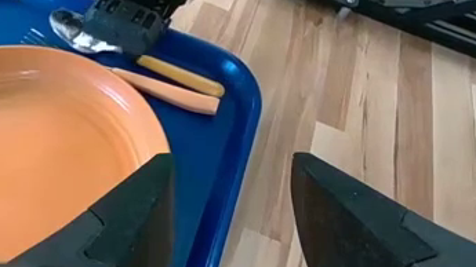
What's the distance from the claw tips to the tan handle located at (x=169, y=70) (meters)? Answer in a sentence.
It's 0.362 metres.
The plate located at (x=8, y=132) sits on which side of the fingers, left or right? Tell me briefly.
From what I can see, left.
After a 0.3 metres push forward along its pointing axis, is the end effector still shy of the plate? Yes or no?
No
